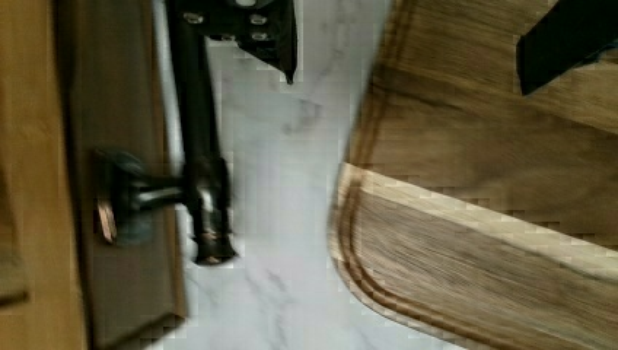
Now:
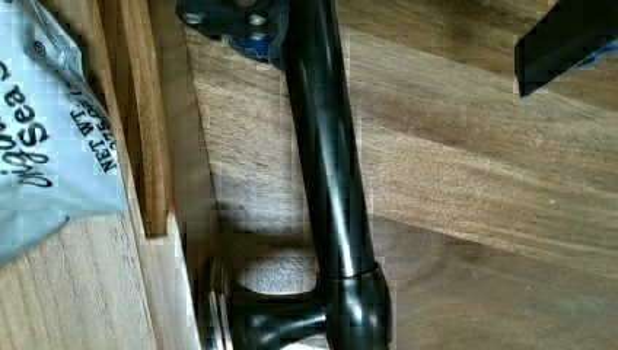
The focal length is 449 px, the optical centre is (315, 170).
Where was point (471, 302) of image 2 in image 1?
out of view
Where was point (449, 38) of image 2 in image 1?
out of view
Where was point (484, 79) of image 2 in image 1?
out of view
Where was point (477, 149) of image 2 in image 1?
out of view
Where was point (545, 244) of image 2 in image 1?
out of view
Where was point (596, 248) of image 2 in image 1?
out of view
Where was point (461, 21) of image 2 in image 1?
out of view
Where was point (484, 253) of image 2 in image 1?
out of view
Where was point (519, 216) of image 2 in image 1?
out of view
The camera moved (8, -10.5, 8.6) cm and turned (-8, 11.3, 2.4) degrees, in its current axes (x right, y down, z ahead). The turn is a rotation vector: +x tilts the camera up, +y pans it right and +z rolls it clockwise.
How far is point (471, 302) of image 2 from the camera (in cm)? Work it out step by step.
Match in image 1: out of view, so can't triangulate
Depth by eye ≈ 24.1 cm
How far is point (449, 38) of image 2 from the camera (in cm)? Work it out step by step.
Match in image 1: out of view, so can't triangulate
Depth by eye ≈ 22.9 cm
